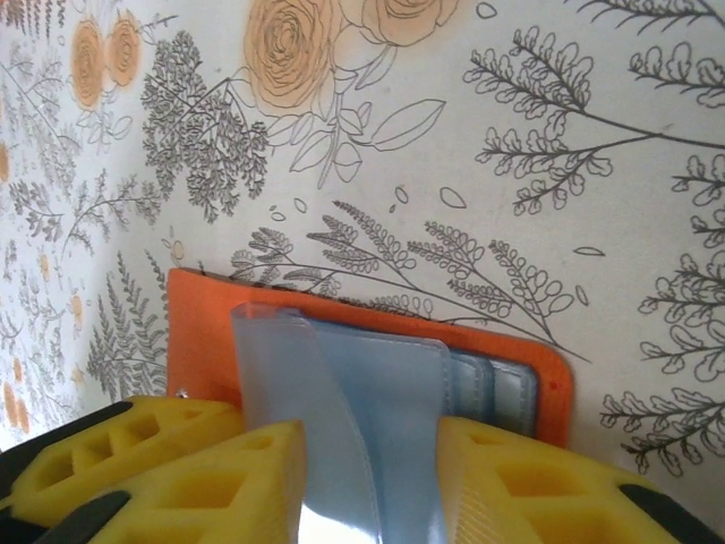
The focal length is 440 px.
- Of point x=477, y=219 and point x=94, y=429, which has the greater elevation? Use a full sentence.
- The one that's higher is point x=94, y=429.
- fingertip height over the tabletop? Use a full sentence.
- To bring its tips level with the tabletop, the hand must descend 17 mm.
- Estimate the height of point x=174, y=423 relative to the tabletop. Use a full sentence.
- Measured up from the tabletop, point x=174, y=423 is at 23 mm.
